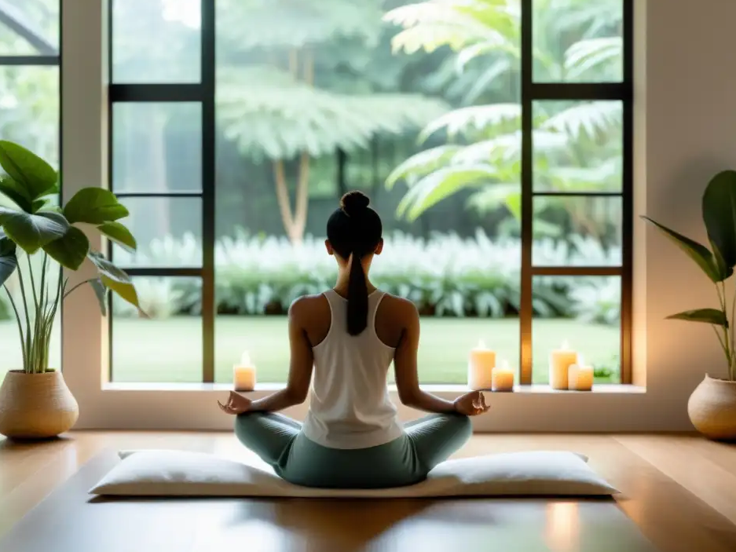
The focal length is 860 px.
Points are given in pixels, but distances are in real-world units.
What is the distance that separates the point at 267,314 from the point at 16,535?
17.7 ft

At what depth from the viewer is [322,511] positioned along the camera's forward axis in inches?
96.9

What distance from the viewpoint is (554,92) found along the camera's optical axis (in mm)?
3957

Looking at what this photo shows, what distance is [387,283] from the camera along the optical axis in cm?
762

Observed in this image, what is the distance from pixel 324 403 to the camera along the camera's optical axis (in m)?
2.52

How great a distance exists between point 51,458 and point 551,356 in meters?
2.17

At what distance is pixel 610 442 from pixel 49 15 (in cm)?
314

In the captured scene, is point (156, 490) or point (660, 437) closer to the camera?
point (156, 490)

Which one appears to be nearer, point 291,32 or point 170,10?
point 170,10

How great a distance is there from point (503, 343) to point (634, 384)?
307 cm

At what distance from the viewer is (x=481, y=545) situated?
2172 millimetres

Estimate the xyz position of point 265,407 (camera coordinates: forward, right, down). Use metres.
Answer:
(2.68, -0.32, 0.41)

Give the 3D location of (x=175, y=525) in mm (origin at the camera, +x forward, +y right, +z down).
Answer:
(2333, -520, 674)

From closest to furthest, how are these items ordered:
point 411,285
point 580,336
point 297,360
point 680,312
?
point 297,360
point 680,312
point 580,336
point 411,285

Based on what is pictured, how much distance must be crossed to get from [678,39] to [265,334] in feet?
14.0

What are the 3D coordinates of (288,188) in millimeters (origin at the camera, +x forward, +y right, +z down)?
(8447, -778, -855)

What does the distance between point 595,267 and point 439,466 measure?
60.1 inches

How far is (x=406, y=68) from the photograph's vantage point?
349 inches

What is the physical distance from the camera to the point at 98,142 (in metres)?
3.77

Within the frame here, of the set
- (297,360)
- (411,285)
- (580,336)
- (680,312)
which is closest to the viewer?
(297,360)

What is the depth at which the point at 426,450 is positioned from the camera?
8.68 feet

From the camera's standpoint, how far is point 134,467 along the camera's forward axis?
2749 millimetres

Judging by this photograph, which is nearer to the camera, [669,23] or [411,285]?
[669,23]
